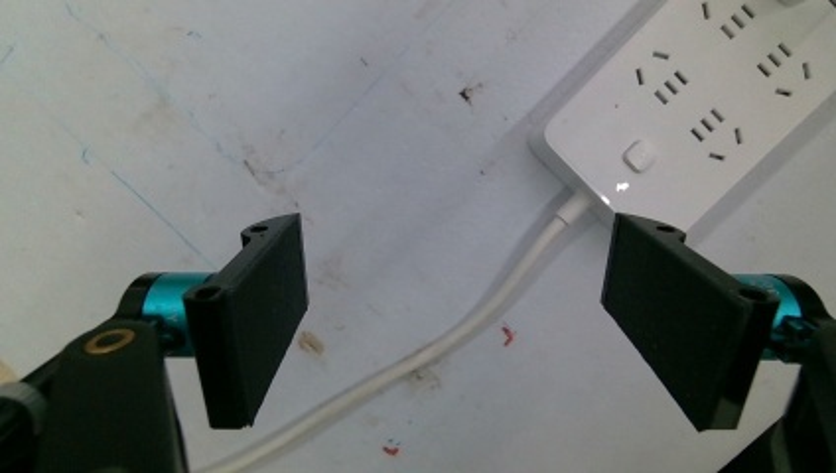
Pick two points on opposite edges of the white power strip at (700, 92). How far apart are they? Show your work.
Actual span ≈ 8.4 cm
Edge pixels: (639, 31), (763, 155)
Apparent span = √((763 - 639)² + (155 - 31)²) = 175 px
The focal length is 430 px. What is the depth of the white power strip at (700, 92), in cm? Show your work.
Distance = focal length · actual span / apparent span = 430 · 8.4 / 175 = 20.6 cm
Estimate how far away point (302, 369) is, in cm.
24.4
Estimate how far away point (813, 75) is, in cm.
20.1
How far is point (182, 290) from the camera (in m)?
0.08
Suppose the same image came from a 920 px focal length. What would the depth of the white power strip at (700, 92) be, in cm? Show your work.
Distance = focal length · actual span / apparent span = 920 · 8.4 / 175 = 44.2 cm
